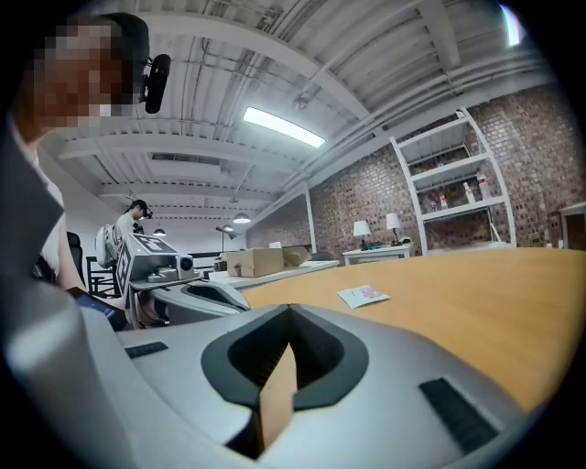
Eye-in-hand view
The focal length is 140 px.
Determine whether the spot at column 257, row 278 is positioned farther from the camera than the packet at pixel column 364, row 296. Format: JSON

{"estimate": true}

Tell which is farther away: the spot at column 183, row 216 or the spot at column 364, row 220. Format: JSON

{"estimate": "spot at column 183, row 216"}

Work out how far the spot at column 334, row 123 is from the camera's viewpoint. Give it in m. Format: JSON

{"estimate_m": 1.89}

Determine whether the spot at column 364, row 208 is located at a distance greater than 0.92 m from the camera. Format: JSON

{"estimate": true}

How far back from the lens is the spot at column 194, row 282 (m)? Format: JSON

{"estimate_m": 0.15}

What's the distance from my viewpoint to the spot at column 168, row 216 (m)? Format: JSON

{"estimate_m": 3.90}

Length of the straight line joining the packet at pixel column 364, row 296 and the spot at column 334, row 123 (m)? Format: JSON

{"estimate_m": 2.58}

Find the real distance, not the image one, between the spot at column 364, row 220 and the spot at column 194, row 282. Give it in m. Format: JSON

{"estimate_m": 2.38}

